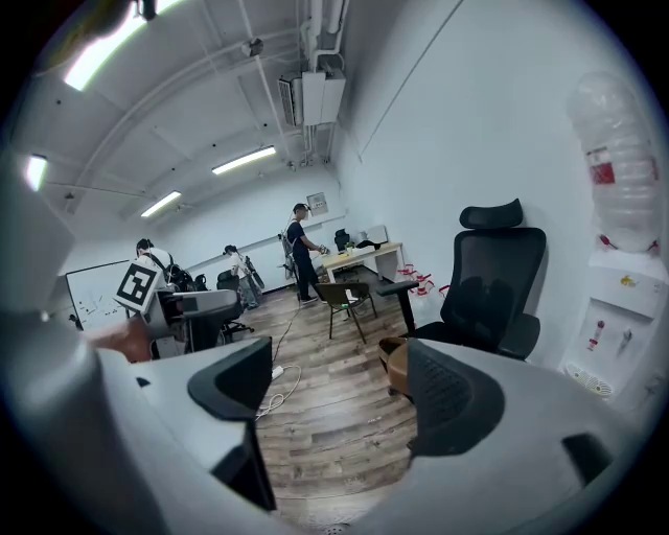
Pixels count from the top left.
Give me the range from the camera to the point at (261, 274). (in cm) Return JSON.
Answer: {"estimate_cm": 398}
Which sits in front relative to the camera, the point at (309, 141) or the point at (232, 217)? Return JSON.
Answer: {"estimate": "point at (309, 141)"}
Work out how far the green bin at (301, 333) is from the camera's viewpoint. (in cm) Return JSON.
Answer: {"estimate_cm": null}
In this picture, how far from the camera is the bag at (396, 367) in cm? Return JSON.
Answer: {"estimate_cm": 47}
